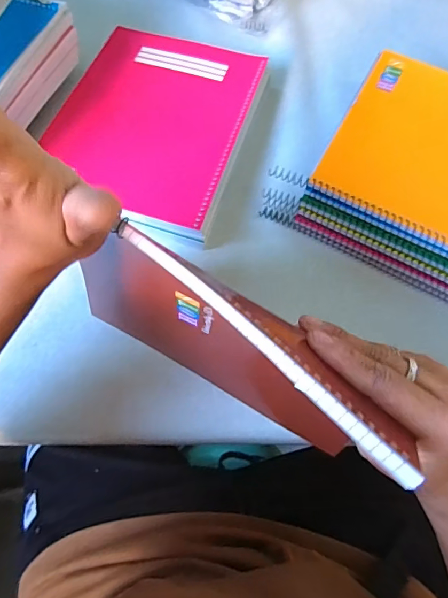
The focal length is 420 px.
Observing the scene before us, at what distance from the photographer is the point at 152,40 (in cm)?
49.0

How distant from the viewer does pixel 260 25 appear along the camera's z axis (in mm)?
536

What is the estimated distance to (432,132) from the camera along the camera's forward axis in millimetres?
404

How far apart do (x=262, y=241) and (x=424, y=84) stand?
0.235 metres

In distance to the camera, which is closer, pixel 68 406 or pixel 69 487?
pixel 68 406

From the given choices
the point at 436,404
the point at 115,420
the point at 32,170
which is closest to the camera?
the point at 32,170

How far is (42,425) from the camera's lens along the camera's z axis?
0.384 m

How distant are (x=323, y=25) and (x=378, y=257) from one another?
14.43 inches

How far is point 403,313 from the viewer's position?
41.5 cm

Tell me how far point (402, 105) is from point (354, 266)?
171 mm

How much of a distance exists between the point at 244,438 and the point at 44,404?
0.177 m

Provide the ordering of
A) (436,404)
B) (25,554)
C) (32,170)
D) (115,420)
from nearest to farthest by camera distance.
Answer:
(32,170), (436,404), (115,420), (25,554)

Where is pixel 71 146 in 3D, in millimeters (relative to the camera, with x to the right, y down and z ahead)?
(-159, -159, 418)

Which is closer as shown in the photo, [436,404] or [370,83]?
[436,404]

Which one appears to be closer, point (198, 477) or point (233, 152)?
point (233, 152)

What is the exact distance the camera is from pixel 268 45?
1.728 ft

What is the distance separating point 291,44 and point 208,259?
1.103ft

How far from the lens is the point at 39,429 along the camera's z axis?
15.11 inches

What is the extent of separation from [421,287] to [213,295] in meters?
0.280

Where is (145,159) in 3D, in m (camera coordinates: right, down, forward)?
(-0.085, -0.151, 0.438)

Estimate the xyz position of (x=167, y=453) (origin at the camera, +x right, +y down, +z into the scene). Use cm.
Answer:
(-6.8, 18.1, 53.7)

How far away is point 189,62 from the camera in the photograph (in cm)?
47.4

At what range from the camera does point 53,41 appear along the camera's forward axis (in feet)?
1.309
